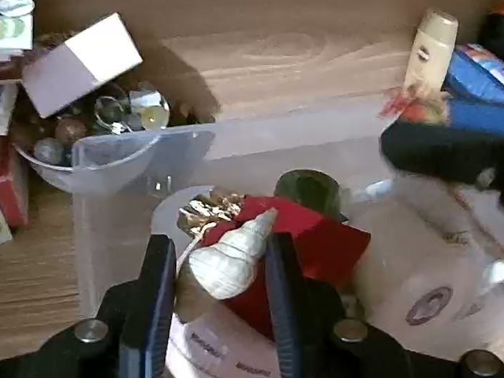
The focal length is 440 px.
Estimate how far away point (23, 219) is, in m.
0.254
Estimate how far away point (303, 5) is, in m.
0.357
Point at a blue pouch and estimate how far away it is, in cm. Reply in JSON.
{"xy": [488, 83], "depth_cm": 35.5}
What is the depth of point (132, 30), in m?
0.322
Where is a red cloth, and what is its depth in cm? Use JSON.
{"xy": [317, 240], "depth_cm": 21.2}
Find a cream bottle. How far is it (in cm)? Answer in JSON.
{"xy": [435, 40], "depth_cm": 37.3}
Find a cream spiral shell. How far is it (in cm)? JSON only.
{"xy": [231, 258], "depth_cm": 11.7}
